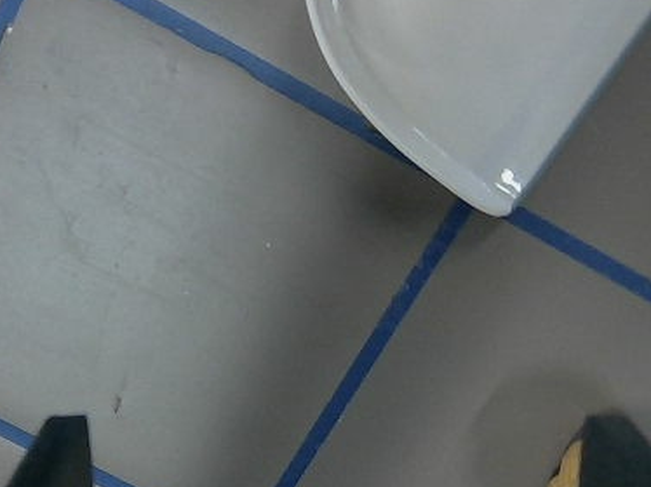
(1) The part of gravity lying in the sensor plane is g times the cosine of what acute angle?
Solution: 79°
